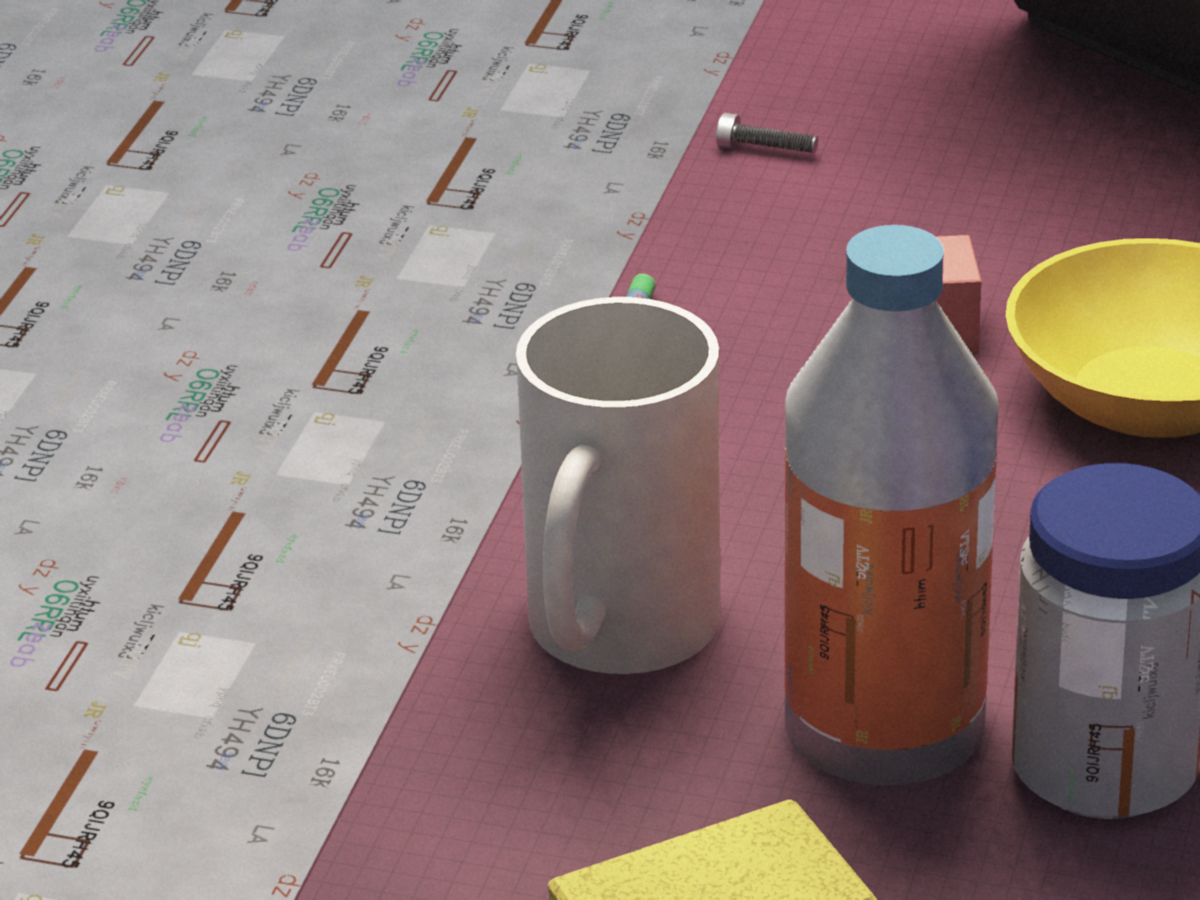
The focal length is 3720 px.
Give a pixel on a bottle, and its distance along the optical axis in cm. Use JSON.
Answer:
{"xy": [889, 527], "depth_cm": 116.7}

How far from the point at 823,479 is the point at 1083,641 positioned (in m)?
0.096

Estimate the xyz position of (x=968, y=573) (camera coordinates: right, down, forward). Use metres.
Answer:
(0.118, 0.039, 1.189)

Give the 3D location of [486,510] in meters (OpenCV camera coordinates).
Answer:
(-0.078, 0.041, 2.539)

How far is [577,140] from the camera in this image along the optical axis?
295.9 centimetres

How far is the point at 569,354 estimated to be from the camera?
1.276 m

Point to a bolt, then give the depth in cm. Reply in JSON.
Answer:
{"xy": [760, 136], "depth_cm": 156.7}

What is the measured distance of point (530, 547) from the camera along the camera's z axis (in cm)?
127.5

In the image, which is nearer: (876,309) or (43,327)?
(876,309)

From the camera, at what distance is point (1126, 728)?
3.870 feet

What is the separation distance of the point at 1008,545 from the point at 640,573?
155 millimetres

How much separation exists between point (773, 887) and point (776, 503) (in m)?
0.251

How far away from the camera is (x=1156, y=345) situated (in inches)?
56.44

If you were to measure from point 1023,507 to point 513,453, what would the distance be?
126.0 centimetres

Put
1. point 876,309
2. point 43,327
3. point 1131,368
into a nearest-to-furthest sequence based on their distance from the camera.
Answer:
point 876,309 → point 1131,368 → point 43,327

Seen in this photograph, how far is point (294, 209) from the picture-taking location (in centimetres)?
288.1

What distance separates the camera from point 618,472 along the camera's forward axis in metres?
1.231

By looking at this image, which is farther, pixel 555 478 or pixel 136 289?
pixel 136 289

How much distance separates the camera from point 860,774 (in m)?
1.225
